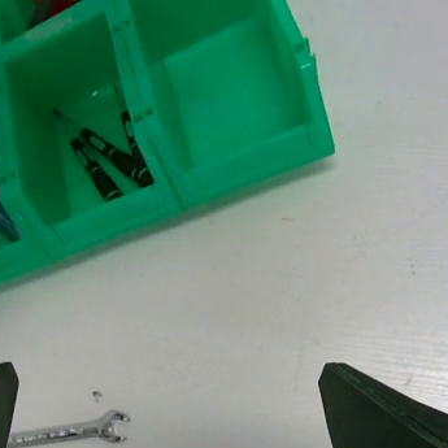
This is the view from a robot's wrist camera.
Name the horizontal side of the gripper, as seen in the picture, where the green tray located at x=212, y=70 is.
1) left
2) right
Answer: 2
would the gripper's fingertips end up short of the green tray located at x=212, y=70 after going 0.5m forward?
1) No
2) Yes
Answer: 1
